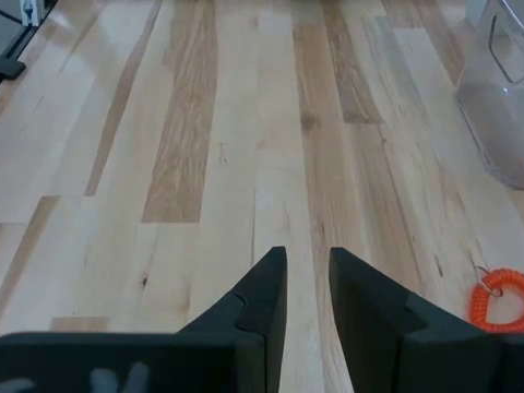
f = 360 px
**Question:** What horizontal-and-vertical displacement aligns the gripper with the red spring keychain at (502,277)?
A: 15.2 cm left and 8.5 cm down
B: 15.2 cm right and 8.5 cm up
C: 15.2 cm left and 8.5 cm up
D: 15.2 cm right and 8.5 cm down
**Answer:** D

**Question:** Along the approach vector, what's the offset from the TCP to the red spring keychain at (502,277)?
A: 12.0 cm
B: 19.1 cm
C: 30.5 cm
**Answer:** A

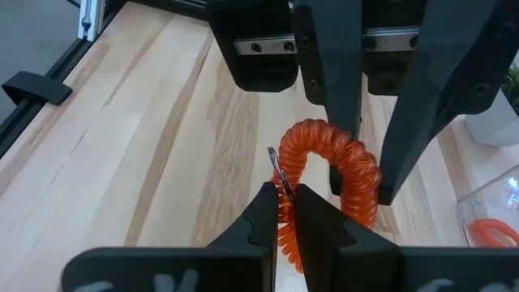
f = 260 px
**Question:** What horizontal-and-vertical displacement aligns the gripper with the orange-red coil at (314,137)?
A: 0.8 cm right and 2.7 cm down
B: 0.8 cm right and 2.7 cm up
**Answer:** B

